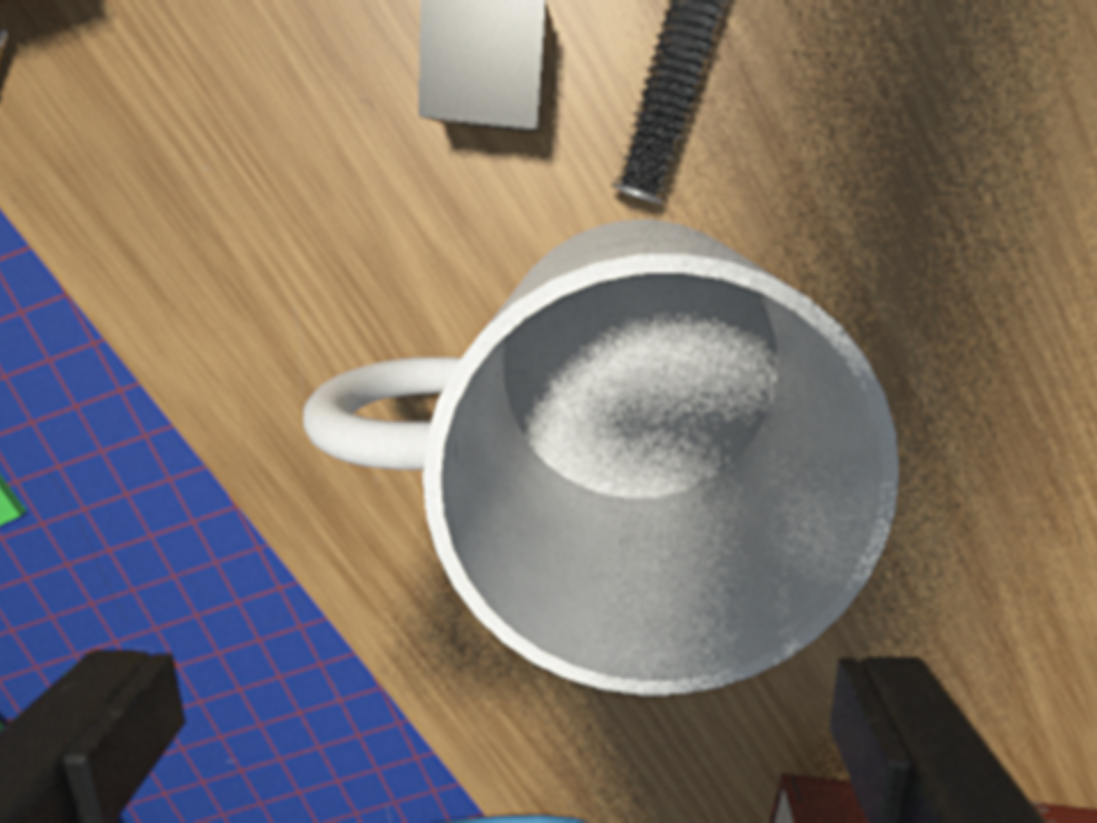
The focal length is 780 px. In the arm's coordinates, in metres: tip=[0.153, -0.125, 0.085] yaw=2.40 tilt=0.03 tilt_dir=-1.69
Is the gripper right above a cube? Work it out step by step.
Cube: at (485, 62)
Spot straight below the gripper: (567, 382)
Error right in the image ~ -0.019 m
Error up in the image ~ 0.087 m
Image right, in the arm's axes = (cos(yaw), sin(yaw)) = (cos(2.40), sin(2.40)) = (-0.737, 0.675)
Image up, in the arm's axes = (-sin(yaw), cos(yaw)) = (-0.675, -0.737)
Move = error right * image right + error up * image up = -0.019 * (-0.737, 0.675) + 0.087 * (-0.675, -0.737) = (-0.045, -0.077) m
Goal = tip + move = (0.153, -0.125) + (-0.045, -0.077) = (0.108, -0.202) m
Length of the move = sqrt((-0.045)**2 + (-0.077)**2) = 0.089 m
Lined up (within 0.02 m)? 0.089 >= 0.02, so no
